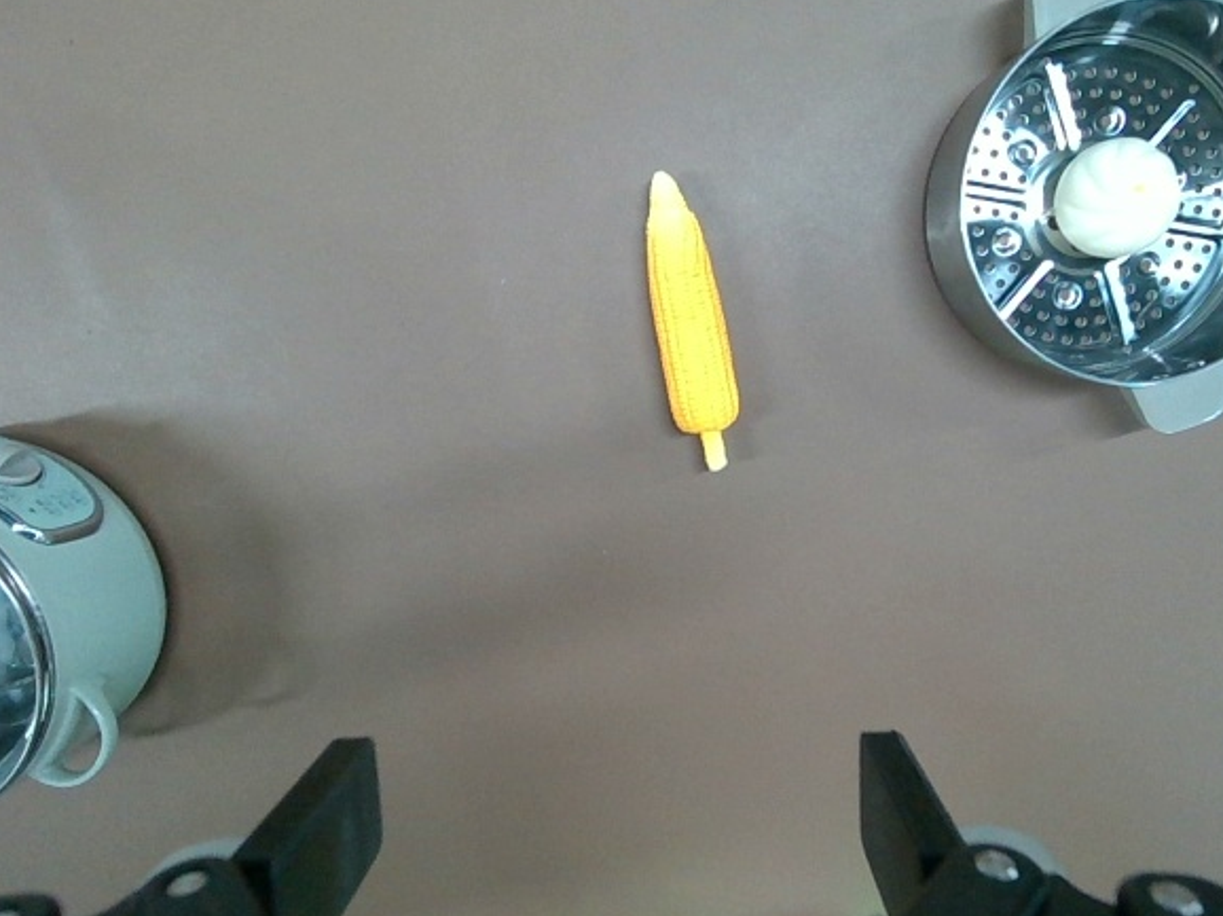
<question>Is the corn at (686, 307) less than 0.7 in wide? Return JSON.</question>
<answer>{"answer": false}</answer>
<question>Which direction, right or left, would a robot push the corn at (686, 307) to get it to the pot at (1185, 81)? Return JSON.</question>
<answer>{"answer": "right"}</answer>
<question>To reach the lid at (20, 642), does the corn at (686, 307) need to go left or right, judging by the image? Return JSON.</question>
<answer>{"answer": "left"}</answer>
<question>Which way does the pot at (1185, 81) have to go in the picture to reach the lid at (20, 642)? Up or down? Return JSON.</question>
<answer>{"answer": "down"}</answer>
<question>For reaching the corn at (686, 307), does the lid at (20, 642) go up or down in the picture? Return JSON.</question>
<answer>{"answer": "up"}</answer>
